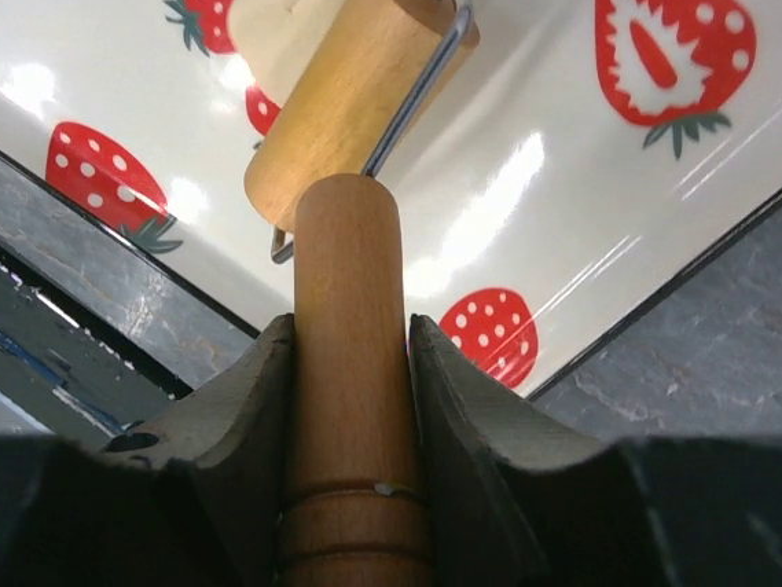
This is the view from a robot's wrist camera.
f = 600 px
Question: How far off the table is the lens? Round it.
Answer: The camera is at 23 cm.

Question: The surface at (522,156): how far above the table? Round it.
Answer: Its height is 0 cm.

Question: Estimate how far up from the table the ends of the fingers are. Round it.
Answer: The tips are 11 cm up.

